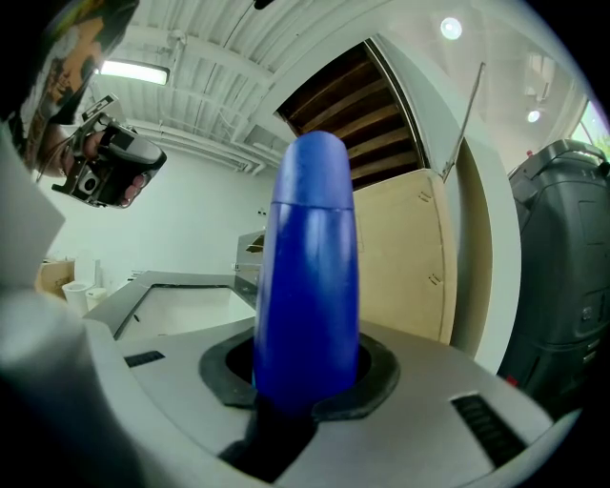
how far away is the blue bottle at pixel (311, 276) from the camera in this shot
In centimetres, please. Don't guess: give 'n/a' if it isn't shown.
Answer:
About 6 cm.
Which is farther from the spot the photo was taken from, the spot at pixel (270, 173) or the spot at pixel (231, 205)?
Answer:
My answer is the spot at pixel (270, 173).
